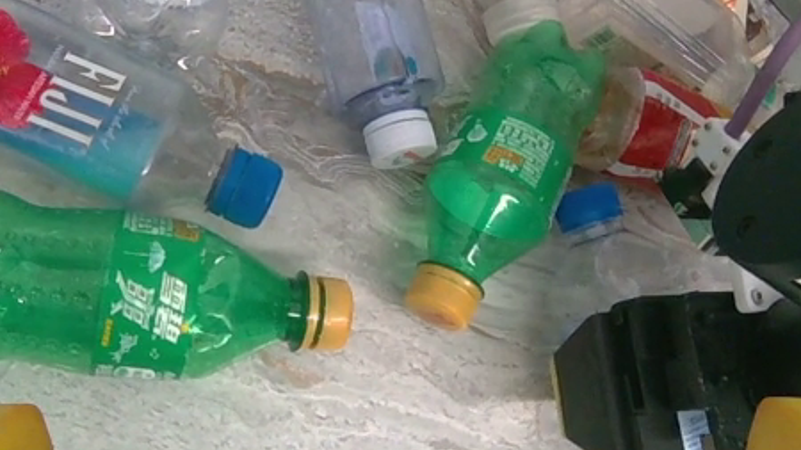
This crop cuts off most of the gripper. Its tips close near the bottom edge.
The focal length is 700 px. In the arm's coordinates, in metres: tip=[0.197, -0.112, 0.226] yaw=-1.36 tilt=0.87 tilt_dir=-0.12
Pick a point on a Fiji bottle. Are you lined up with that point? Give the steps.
Fiji bottle: at (22, 89)
Going straight down, the gripper lands at: (202, 440)
Gap right in the image ≈ -0.081 m
Gap up in the image ≈ 0.118 m
Image right, in the arm's axes = (cos(yaw), sin(yaw)) = (cos(-1.36), sin(-1.36)) = (0.209, -0.978)
Image up, in the arm's axes = (-sin(yaw), cos(yaw)) = (0.978, 0.209)
Move = gap right × image right + gap up × image up = -0.081 × (0.209, -0.978) + 0.118 × (0.978, 0.209) = (0.098, 0.104) m
New position = tip + move = (0.197, -0.112) + (0.098, 0.104) = (0.295, -0.008) m
Length of the move = √(0.098² + 0.104²) = 0.143 m
Lined up (within 0.02 m)? 0.143 ≥ 0.02, so no
